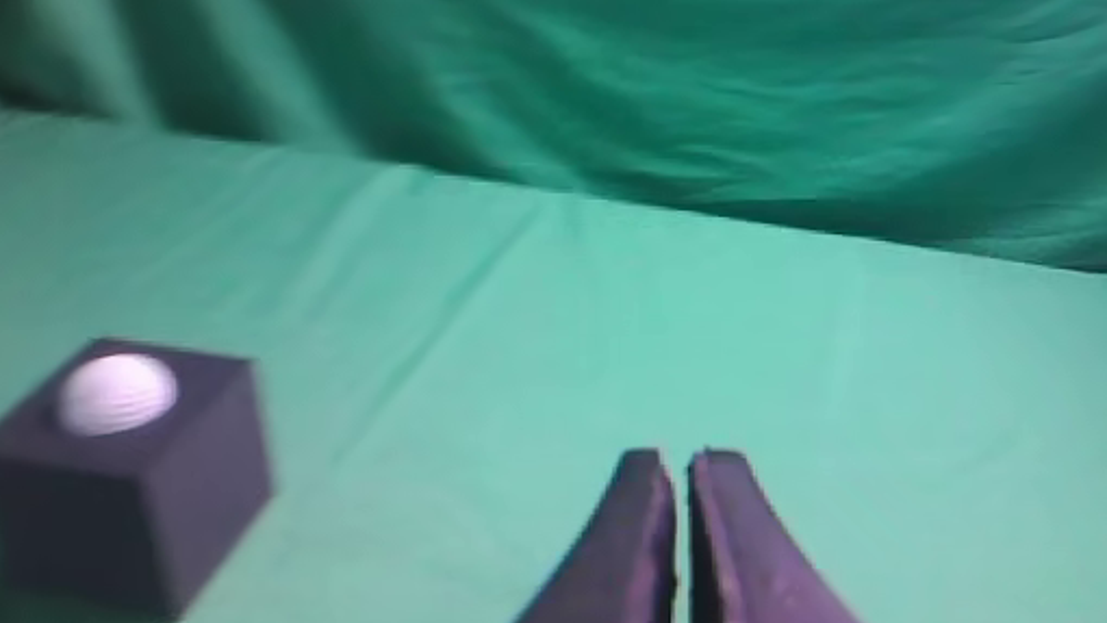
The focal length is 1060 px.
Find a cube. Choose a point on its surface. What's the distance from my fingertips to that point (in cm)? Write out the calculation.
Where the fingertips would meet: at (671, 440), depth ≈ 12.1 cm
Cube: at (124, 517), depth ≈ 42.7 cm
Ahead = object depth - fingertip depth = 42.7 - 12.1 = 30.6 cm
Right of the fingertips ≈ -22.0 cm
Down from the fingertips ≈ 9.4 cm
Total distance = sqrt(ahead^2 + right^2 + down^2) = sqrt(30.6^2 + (-22.0)^2 + 9.4^2) = 38.8 cm
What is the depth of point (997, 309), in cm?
67.5
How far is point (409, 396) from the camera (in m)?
0.585
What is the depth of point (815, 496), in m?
0.526
